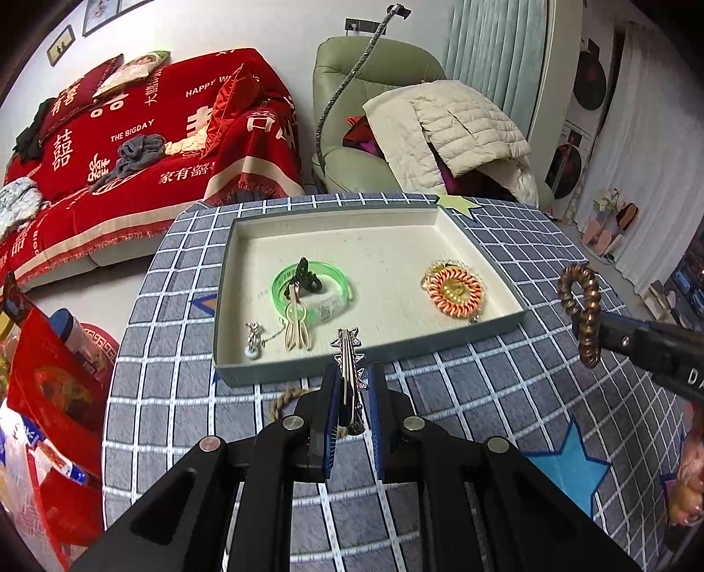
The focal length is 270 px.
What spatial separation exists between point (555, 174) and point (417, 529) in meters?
2.018

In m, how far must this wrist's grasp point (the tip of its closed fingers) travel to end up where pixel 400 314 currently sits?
0.140

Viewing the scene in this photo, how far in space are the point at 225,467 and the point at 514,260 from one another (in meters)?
0.417

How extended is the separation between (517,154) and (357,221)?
676 millimetres

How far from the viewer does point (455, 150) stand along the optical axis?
58.4 centimetres

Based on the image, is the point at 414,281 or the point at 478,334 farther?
the point at 414,281

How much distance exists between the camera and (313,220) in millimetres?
338

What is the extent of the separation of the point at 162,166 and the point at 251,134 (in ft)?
1.470

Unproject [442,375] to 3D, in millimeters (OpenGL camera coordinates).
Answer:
(76, -65, -221)

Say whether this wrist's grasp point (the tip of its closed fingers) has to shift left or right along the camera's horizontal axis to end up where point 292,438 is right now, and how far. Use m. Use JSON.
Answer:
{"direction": "left", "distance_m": 0.019}

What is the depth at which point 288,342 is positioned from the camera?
0.744 feet

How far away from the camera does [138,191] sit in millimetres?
711

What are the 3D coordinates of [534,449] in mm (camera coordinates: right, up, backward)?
(155, -128, -171)

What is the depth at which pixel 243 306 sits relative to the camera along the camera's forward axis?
252 millimetres

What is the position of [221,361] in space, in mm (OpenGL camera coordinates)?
(-102, -46, -187)

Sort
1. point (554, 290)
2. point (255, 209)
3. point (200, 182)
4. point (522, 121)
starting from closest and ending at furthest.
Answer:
point (554, 290), point (255, 209), point (200, 182), point (522, 121)

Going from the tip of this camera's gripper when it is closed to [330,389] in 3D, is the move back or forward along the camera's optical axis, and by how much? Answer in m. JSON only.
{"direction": "back", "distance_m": 0.030}

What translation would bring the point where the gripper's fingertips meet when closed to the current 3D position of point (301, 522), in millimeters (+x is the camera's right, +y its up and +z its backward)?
(-36, -112, -3)

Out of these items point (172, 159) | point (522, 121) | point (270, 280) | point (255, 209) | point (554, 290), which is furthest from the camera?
point (522, 121)

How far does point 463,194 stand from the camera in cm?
67.1

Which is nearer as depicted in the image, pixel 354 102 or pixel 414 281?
pixel 414 281

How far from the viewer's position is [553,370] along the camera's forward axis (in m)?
0.226

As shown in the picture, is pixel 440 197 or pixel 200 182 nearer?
pixel 440 197

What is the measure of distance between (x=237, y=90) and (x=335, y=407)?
1109 millimetres

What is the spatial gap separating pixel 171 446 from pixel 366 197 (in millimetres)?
425

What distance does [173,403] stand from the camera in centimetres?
17.8

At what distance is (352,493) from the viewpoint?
0.152 meters
